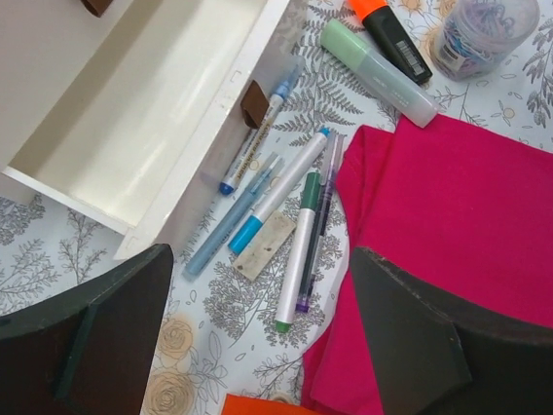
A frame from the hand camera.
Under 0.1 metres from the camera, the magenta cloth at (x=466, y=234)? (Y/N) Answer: N
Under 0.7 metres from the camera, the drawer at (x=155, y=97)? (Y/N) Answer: Y
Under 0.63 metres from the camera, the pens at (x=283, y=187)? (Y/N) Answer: Y
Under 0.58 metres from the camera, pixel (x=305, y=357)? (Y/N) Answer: Y
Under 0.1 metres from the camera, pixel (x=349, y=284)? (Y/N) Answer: N
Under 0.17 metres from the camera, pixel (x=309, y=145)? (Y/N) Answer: N
